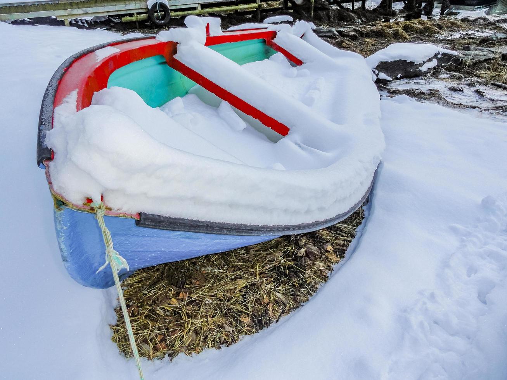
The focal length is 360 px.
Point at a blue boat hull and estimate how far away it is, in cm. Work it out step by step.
Location: (130, 246)
Opposite edges: (60, 246), (276, 236)
Apparent size = sqrt((276 - 60)^2 + (246 - 236)^2) = 216 px
Actual size: about 104.7 cm
Depth = focal length * actual size / apparent size = 360 * 104.7 / 216 = 174.5 cm
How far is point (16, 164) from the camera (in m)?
2.648
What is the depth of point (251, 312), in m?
2.187
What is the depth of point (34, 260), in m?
2.138
